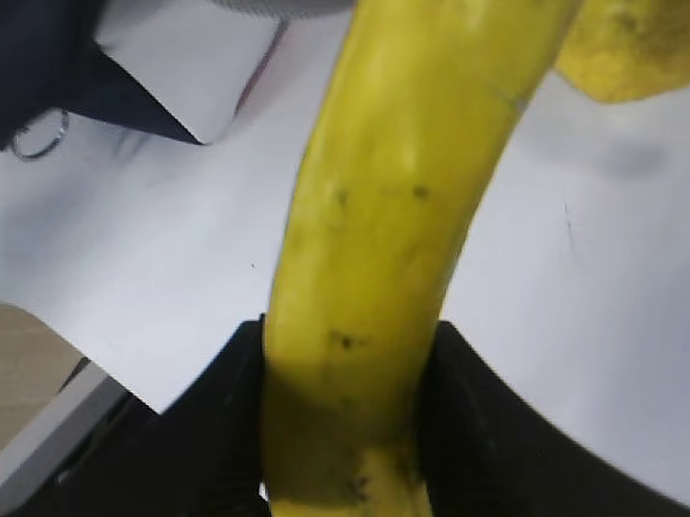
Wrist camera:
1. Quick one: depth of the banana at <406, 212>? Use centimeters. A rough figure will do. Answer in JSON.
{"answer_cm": 9}
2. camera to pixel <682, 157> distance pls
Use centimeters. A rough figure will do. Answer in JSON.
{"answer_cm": 26}
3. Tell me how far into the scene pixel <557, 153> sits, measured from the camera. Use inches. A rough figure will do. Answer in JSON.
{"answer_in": 11}
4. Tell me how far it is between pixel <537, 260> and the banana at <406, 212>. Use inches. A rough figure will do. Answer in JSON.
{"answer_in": 8}
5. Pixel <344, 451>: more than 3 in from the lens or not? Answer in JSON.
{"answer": true}
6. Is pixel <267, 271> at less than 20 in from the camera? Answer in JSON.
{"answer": true}
